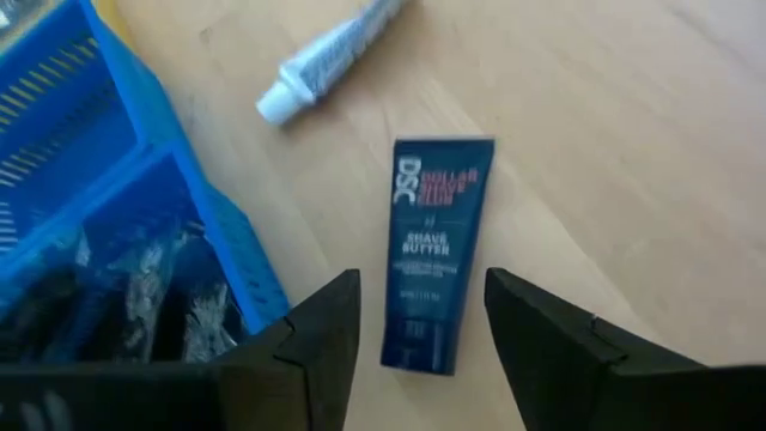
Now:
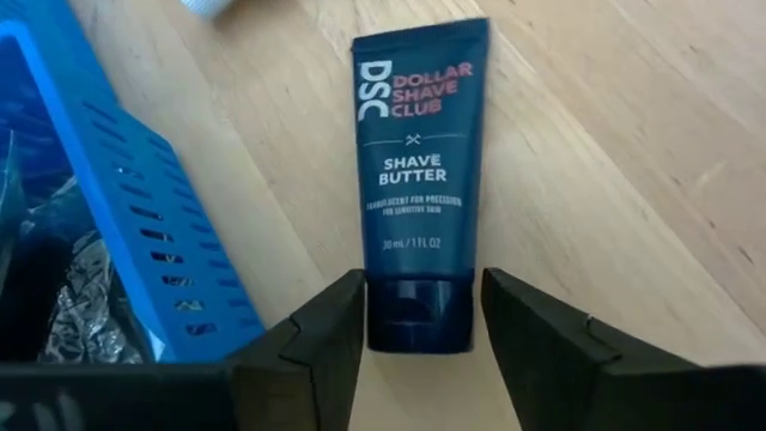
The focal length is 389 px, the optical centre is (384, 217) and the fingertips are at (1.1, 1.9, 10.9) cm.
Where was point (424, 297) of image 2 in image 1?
[424, 333]
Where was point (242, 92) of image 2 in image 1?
[302, 180]
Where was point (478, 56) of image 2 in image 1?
[483, 167]
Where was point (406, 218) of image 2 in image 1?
[418, 278]
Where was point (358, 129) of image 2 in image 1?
[392, 209]
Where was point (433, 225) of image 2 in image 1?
[436, 285]
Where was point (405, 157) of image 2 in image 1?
[422, 234]
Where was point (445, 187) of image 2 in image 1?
[448, 259]
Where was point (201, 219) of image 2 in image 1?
[270, 273]
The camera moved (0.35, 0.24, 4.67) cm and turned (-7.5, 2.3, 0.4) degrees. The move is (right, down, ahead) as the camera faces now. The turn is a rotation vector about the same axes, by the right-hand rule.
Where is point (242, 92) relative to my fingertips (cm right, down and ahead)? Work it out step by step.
In image 1: (302, 180)
Lens distortion: small
With the camera's turn undone = (302, 180) rotated by (7.5, -2.3, -0.4) degrees = (283, 128)
Shift in x = 283 − 242 = 41 px
Pixels from centre = 283 − 384 = -101 px
Depth = (focal length × move right − pixels from centre × move ahead) ÷ shift = (389 × 0.35 − (-101) × 4.67) ÷ 41 = (136.15 − (-471.67)) ÷ 41 = 607.82 ÷ 41 = 14.8 cm
Right of the camera = (x − centre x) × depth ÷ focal length = (242 − 384) × 14.8 ÷ 389 = -5.4 cm
Down from the camera = (y − centre y) × depth ÷ focal length = (92 − 217) × 14.8 ÷ 389 = -4.8 cm
From the fingertips = (right, down, depth) − fingertips = (-5.4, -4.8, 14.8) − (1.1, 1.9, 10.9) = (-6.5, -6.7, 3.9) cm
Between the fingers? no
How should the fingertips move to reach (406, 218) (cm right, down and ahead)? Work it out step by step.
In image 1: (418, 278)
Lens distortion: small
With the camera's turn undone = (418, 278) rotated by (7.5, -2.3, -0.4) degrees = (402, 226)
Shift in y = 226 − 218 = 8 px, too small to triangulate
Depth by eye ≈ 10.1 cm
Right of the camera = (x − centre x) × depth ÷ focal length = (406 − 384) × 10.1 ÷ 389 = 0.6 cm
Down from the camera = (y − centre y) × depth ÷ focal length = (218 − 217) × 10.1 ÷ 389 = 0.0 cm
From the fingertips = (right, down, depth) − fingertips = (0.6, 0.0, 10.1) − (1.1, 1.9, 10.9) = (-0.5, -1.9, -0.8) cm
Between the fingers? no
